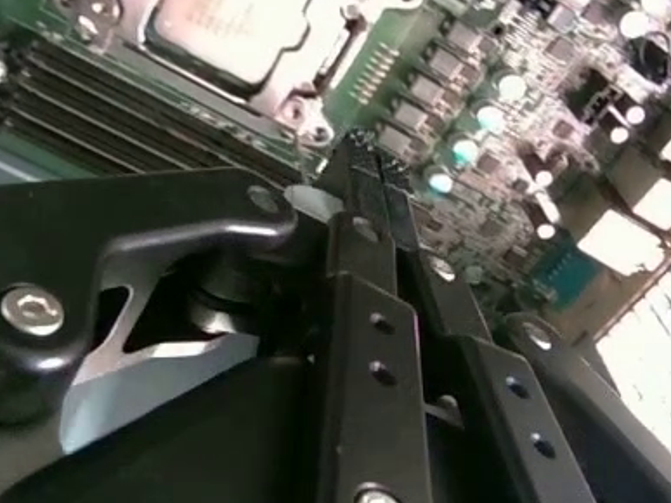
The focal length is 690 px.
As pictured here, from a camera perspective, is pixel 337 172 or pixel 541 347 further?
pixel 337 172

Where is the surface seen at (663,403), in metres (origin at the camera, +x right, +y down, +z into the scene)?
(0.098, 0.045, 0.209)

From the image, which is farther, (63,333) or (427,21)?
(427,21)

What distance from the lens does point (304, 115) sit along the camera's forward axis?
0.756 feet

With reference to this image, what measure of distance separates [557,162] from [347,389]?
0.19 meters

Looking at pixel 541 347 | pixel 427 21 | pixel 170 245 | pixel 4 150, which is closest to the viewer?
pixel 170 245

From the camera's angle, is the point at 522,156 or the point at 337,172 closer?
the point at 337,172

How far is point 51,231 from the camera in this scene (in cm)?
8.1

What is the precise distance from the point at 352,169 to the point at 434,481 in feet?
0.27

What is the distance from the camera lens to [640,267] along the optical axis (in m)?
0.24

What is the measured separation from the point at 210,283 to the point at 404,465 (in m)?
0.05

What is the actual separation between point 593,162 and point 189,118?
0.471 feet

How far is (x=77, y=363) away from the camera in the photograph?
7.0cm

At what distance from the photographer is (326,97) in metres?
0.23

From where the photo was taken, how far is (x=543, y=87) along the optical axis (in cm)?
23.3

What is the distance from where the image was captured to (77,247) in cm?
8.1

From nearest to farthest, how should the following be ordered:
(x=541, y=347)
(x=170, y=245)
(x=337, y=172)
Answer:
(x=170, y=245) → (x=541, y=347) → (x=337, y=172)

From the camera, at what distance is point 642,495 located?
95mm

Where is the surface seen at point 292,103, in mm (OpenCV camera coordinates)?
(-14, -49, 228)

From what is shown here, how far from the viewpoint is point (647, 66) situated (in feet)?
0.72

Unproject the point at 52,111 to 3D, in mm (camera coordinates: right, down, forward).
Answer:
(-98, -48, 233)

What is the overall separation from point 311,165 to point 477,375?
165mm
